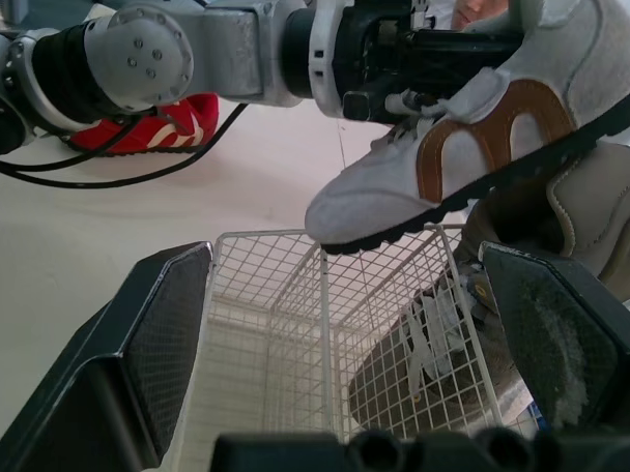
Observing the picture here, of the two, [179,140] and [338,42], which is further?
[179,140]

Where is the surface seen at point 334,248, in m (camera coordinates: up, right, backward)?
(-0.006, 0.009, -0.193)

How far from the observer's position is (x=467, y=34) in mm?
164

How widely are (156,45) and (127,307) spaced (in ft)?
0.616

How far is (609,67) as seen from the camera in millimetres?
127

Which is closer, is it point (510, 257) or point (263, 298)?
point (510, 257)

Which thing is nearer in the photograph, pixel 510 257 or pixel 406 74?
pixel 510 257

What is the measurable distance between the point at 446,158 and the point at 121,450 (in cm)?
13.8

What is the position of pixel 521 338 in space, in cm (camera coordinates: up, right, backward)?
(-2.1, 4.3, -8.1)

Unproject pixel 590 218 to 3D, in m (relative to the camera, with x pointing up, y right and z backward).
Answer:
(0.007, 0.115, -0.164)

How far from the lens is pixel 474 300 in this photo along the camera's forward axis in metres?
0.232

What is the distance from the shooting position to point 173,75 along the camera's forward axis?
216 millimetres

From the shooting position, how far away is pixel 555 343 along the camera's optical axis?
70 millimetres

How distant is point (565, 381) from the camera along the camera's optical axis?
68 millimetres

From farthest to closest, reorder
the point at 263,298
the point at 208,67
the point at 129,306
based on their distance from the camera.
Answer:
the point at 263,298 → the point at 208,67 → the point at 129,306

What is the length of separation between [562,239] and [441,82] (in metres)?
0.098

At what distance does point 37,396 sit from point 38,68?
0.243m

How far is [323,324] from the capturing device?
23.3 cm

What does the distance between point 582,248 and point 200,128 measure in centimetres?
38.6

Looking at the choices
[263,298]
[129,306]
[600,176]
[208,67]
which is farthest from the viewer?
[263,298]

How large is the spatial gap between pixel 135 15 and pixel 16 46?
0.272ft

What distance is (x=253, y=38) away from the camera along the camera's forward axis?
0.670 feet

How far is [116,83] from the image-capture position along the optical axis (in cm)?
22.3
